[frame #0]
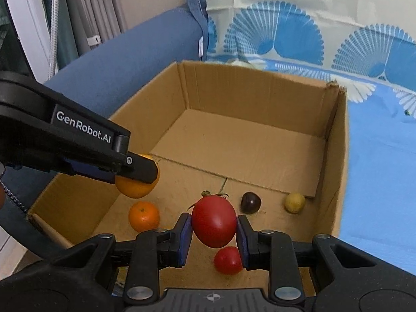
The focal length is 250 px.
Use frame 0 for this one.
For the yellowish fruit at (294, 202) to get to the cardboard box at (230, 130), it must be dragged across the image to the left.
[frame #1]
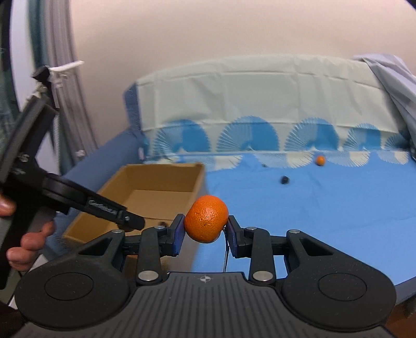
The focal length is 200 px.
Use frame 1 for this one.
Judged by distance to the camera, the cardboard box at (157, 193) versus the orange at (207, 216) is farther.
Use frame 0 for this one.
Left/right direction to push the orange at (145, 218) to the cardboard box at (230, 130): right.
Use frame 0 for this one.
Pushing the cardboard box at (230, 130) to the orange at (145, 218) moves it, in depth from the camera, closer
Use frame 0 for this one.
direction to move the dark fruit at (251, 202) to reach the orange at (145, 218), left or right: left
